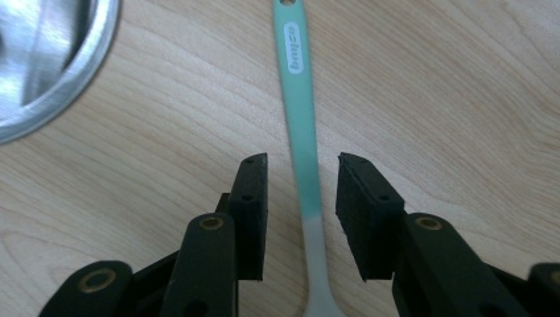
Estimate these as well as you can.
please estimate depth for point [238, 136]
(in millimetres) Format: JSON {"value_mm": 133}
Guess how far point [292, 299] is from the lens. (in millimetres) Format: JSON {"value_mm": 131}
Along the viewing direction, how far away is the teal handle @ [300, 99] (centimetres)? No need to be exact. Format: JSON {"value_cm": 13}
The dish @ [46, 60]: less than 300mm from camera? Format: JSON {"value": true}
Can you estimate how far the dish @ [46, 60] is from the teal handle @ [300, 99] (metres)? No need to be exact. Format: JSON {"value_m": 0.12}
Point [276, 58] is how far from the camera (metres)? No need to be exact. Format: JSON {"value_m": 0.14}
